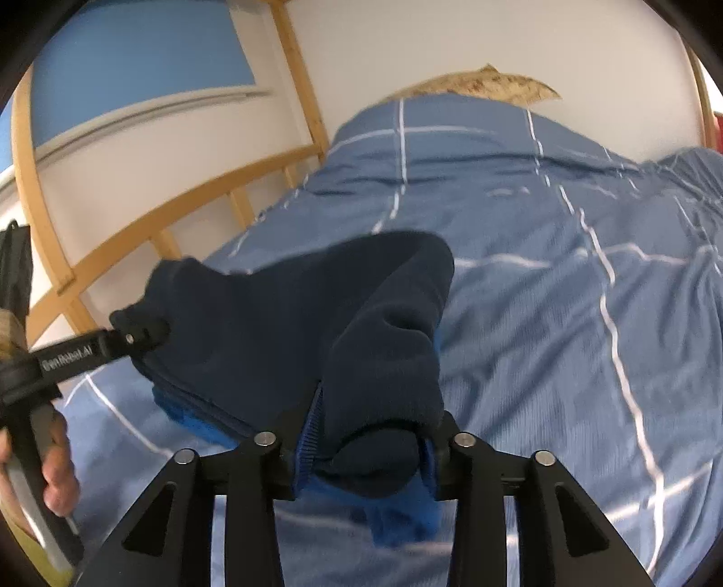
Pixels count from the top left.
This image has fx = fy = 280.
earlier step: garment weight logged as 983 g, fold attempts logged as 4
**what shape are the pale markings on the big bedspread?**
long thin lines

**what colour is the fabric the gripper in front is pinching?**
dark navy blue

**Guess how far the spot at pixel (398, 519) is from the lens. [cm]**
10.8

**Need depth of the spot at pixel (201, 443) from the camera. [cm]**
18.2

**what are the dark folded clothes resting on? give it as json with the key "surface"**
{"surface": "bed"}

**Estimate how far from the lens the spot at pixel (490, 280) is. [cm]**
26.7

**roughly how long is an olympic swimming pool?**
50 metres

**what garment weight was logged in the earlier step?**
the garment weight was logged as 983 g.

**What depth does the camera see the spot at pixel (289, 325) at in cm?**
15.6

